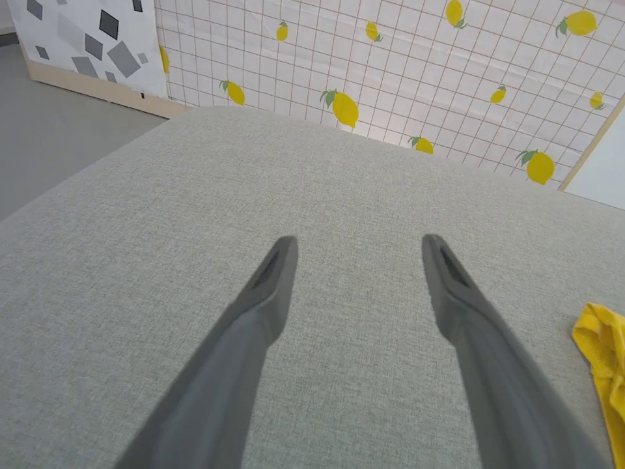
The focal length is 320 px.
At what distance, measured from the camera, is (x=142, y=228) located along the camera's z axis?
25.0 centimetres

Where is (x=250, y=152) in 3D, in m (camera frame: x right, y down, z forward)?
(-0.066, -0.089, 0.346)

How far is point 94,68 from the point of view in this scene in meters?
1.048

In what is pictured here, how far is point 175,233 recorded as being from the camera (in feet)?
0.815

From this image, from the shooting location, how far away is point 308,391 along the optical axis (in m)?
0.174

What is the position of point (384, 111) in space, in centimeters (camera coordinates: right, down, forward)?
(20.1, -34.6, 85.5)

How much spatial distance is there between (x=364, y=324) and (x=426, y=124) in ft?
2.599

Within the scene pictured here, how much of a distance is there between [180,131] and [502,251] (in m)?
0.367

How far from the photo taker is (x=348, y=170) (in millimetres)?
339

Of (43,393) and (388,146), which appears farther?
(388,146)

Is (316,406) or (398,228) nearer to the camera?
(316,406)

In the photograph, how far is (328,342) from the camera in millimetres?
193

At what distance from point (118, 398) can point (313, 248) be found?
5.67 inches

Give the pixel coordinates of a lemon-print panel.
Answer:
(388, 66)

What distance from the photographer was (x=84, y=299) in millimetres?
203

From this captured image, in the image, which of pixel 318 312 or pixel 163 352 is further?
pixel 318 312

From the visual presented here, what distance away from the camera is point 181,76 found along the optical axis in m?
0.972

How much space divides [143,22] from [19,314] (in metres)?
0.998

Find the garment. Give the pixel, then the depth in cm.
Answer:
[622, 364], 17.7 cm
